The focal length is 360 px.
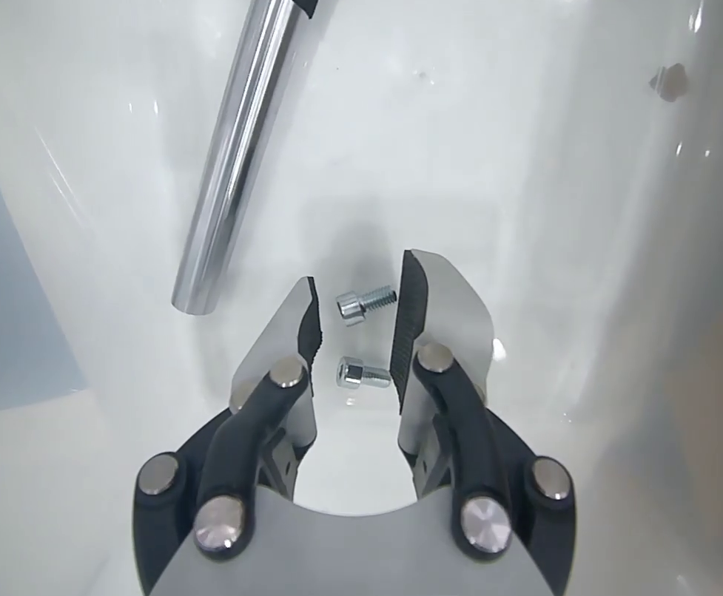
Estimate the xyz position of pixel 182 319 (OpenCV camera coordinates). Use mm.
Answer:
(-78, 9, 156)

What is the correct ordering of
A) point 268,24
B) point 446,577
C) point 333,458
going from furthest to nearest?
point 333,458, point 268,24, point 446,577

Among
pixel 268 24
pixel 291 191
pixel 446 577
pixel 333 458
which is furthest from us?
pixel 333 458

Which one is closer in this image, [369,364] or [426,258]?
[426,258]

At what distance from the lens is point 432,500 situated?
65mm

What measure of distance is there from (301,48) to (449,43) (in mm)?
48

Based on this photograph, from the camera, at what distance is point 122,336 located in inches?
6.25

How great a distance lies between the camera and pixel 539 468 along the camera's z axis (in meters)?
0.070

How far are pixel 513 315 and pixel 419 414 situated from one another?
83 millimetres

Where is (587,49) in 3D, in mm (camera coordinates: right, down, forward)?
(73, -79, 99)

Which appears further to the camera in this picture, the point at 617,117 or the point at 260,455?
the point at 617,117

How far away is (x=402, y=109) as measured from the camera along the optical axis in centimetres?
11.2

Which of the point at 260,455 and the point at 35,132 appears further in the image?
the point at 35,132

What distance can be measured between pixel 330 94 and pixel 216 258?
74 millimetres

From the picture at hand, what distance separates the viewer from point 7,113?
11.8 cm

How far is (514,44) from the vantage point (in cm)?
10.1

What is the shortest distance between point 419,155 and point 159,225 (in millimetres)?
103

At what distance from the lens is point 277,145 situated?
120 millimetres

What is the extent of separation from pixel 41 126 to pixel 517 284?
0.191 metres

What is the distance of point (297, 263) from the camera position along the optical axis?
0.141 meters

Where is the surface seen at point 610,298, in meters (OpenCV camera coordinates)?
(0.101, 0.001, 0.140)

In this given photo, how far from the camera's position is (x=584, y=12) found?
95 millimetres

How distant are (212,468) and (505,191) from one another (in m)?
0.118
